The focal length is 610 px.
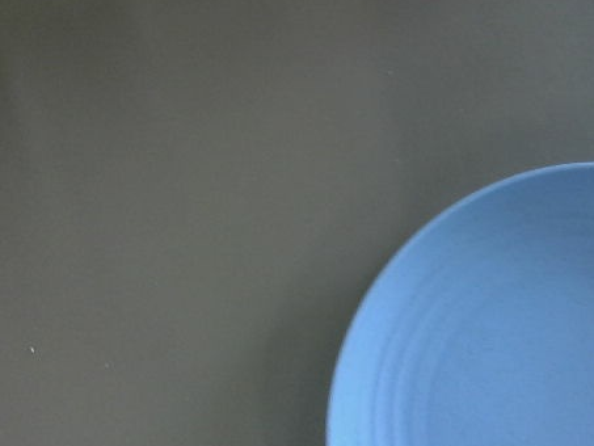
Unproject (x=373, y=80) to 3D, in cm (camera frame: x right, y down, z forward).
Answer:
(3.4, -6.4, 27.7)

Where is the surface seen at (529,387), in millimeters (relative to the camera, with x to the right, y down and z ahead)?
(104, 74, 264)

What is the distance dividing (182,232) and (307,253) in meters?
0.057

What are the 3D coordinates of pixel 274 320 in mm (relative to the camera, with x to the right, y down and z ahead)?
(-10, 44, 276)

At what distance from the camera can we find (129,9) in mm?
284

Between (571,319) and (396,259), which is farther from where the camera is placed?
(571,319)

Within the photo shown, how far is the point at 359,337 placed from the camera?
0.249 meters

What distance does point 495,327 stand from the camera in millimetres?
266

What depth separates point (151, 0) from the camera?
0.929 feet

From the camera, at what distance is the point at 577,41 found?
0.272m

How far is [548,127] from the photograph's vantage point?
272 mm

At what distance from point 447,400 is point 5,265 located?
0.208m

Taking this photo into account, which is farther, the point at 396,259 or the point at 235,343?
the point at 235,343

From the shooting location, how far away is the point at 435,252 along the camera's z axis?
25.4 cm

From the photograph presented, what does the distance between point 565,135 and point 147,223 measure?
19.3cm

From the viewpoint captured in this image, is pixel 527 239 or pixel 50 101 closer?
pixel 527 239

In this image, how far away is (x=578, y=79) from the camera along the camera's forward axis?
10.70 inches

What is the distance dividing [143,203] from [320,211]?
80 mm

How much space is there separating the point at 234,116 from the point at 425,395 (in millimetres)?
152

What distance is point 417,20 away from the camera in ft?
0.907

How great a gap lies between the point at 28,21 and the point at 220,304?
154 millimetres
